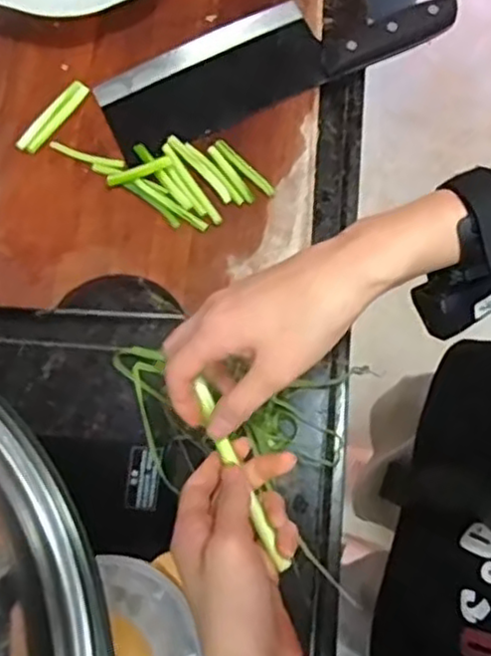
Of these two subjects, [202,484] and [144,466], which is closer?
[202,484]

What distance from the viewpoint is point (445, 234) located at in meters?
0.342

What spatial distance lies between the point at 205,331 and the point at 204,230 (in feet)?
0.565

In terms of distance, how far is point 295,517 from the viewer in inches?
19.30

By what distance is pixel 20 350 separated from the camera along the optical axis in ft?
1.748

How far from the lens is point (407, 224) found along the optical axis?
345mm

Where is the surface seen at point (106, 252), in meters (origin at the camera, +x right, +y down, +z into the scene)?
(-0.104, -0.057, 0.523)

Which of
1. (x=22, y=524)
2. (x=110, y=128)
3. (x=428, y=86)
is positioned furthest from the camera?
(x=428, y=86)

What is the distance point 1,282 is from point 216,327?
0.228m

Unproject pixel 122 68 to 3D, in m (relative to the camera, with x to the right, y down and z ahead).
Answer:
(-0.100, -0.212, 0.564)

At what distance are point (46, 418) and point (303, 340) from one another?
251 mm

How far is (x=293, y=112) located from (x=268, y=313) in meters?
0.259

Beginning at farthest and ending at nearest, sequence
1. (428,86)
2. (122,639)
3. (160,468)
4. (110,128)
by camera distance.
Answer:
(428,86) > (110,128) > (160,468) > (122,639)

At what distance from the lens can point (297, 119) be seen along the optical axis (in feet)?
1.789

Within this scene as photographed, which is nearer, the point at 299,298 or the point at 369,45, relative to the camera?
the point at 299,298

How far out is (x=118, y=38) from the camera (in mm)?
566

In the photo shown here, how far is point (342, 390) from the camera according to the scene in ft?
1.687

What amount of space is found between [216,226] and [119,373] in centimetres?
13.3

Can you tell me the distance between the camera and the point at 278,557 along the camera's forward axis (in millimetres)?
384

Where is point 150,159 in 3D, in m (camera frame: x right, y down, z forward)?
(-0.073, -0.130, 0.533)

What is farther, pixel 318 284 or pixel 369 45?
pixel 369 45

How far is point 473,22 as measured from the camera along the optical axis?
1460mm

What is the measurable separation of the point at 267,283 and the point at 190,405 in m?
0.094
